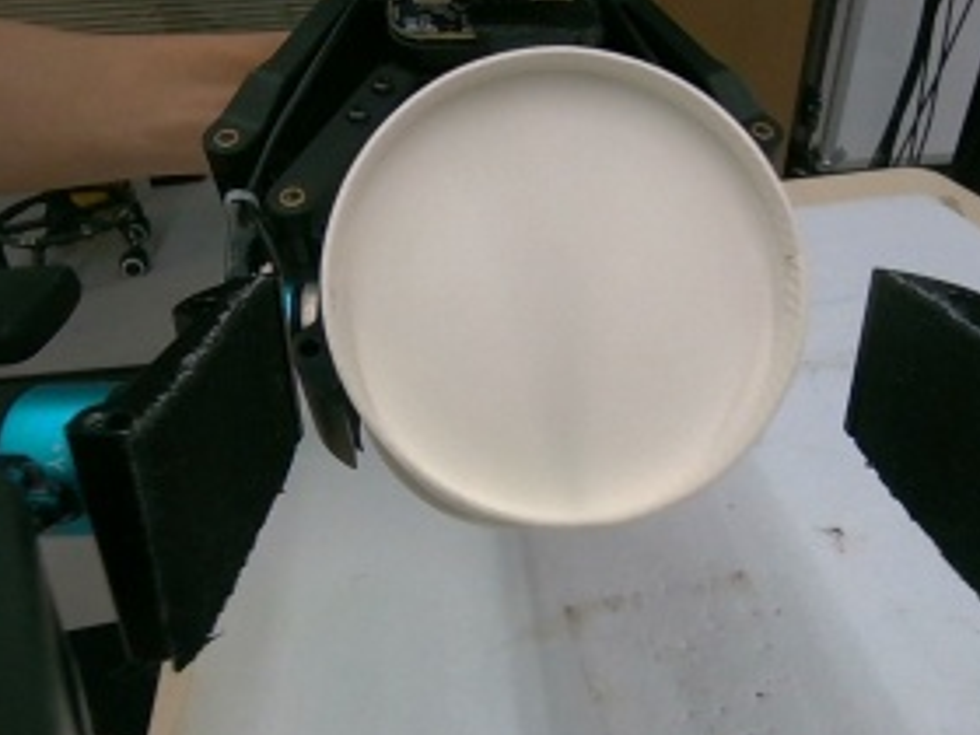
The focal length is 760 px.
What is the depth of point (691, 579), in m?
0.302
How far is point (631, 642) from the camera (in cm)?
28.0
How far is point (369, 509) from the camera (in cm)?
34.1
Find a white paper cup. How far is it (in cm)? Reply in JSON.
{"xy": [561, 264], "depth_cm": 9.6}
